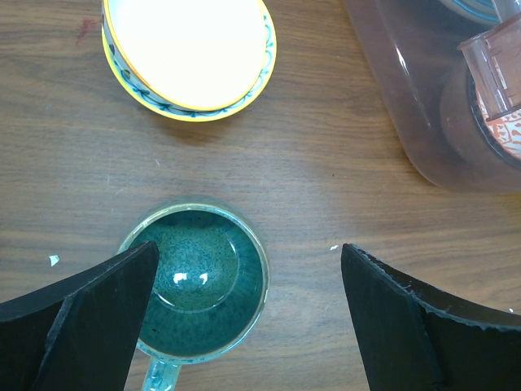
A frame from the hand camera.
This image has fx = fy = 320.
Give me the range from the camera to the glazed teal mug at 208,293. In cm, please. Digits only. 25.5
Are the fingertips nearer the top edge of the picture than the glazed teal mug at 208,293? yes
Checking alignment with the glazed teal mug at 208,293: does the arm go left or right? left
